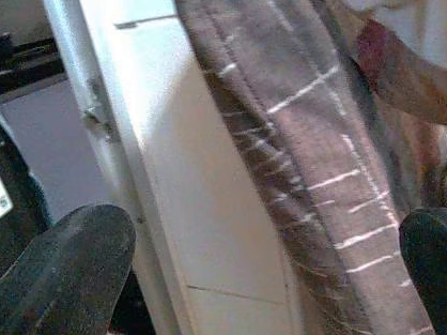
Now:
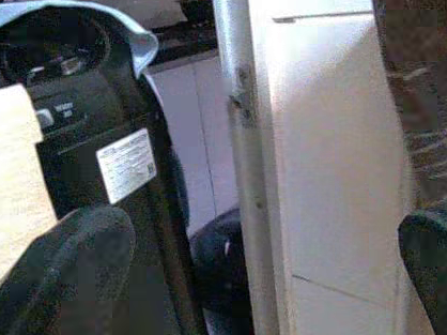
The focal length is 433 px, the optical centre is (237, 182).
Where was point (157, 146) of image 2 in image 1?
[8, 175]
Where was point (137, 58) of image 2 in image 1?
out of view
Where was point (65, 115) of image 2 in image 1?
out of view
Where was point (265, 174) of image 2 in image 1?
[139, 189]
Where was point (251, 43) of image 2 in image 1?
[97, 52]
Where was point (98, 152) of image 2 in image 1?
out of view
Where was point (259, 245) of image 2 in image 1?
[147, 263]
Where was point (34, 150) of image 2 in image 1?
out of view
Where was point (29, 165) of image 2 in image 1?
out of view
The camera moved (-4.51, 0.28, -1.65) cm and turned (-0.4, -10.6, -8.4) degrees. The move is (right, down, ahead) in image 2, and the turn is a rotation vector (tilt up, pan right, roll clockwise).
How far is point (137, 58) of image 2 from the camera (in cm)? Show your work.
Match in image 1: out of view, so can't triangulate
Depth ~ 37.4 cm
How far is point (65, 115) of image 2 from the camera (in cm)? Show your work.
Match in image 1: out of view, so can't triangulate
Depth ~ 31.5 cm
